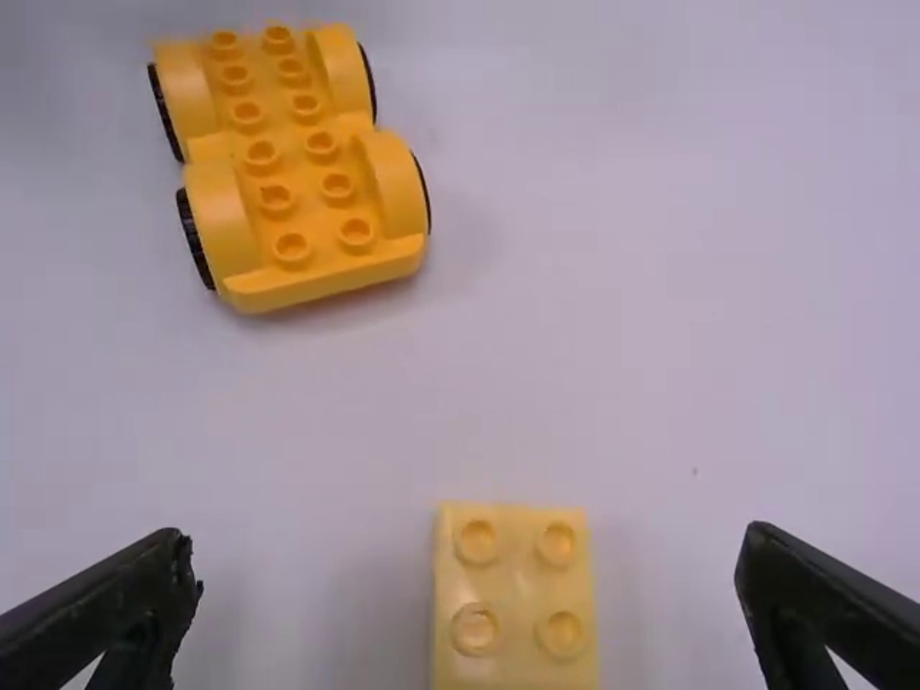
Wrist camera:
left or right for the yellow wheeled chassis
left
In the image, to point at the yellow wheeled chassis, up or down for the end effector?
up
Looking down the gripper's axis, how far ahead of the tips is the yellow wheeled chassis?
around 3.4 in
